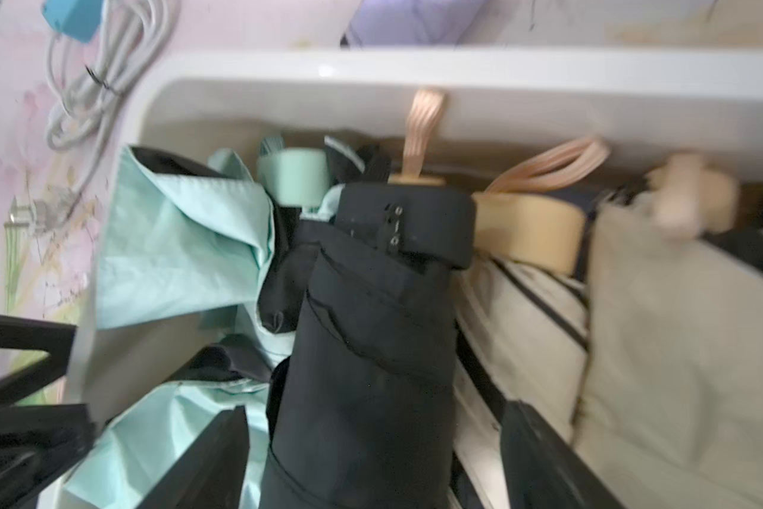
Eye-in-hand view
Moving forward 0.03 m along where it's aimed, does the hand stay short of the black umbrella seen at (360, 377)? True or false?
False
what's the side-to-side gap from the fingers to the black umbrella seen at (360, 377)
0.003 m left
